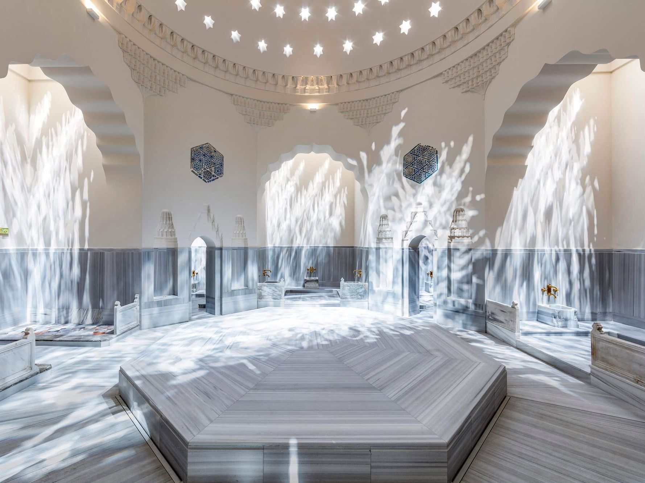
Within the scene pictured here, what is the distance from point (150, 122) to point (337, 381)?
577 cm

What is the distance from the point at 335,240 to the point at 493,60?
262 inches

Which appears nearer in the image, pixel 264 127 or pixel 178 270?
pixel 178 270

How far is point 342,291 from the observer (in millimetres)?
8578

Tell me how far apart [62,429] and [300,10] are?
28.1ft

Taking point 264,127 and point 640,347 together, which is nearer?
point 640,347

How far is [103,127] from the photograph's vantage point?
588 cm

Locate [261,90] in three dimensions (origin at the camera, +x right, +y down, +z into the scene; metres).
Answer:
(-1.47, -3.66, 8.27)

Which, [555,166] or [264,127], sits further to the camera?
[264,127]

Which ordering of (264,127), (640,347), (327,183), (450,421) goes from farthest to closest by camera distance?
1. (327,183)
2. (264,127)
3. (640,347)
4. (450,421)

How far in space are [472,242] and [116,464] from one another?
243 inches

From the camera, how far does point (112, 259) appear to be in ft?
20.9

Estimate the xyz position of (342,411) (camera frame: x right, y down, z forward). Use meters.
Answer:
(0.18, 1.54, 3.08)

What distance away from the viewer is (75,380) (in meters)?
4.26

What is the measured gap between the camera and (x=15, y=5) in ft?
12.6

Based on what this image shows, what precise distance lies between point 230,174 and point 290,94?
2.65 metres

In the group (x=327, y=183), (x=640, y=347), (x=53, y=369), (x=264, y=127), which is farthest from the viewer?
(x=327, y=183)

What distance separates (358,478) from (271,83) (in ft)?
27.1

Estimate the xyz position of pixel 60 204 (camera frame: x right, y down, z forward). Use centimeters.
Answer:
(-499, -71, 650)

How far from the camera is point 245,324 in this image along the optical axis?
6.55m

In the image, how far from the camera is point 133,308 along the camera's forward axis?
620 centimetres

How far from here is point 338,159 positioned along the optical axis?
29.2 ft

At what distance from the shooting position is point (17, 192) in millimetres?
6305
